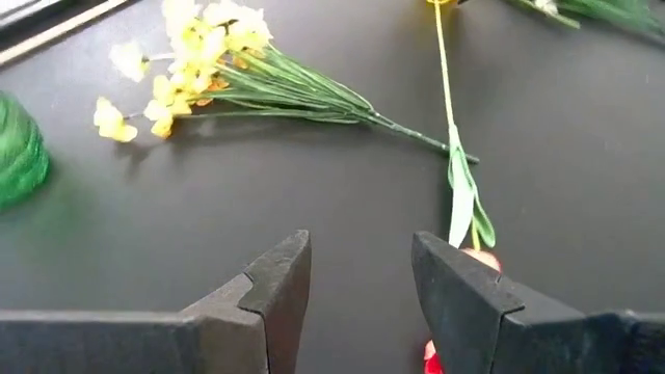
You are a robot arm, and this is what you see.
sideways move to the green vase at pixel column 24, row 157 (m; positive means right): -0.223
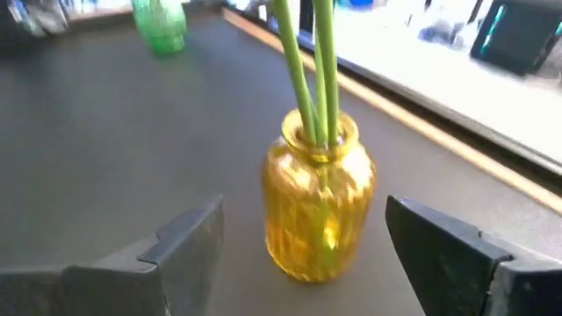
sideways move to the green vase at pixel column 159, row 14 (m; count right as positive): -0.195
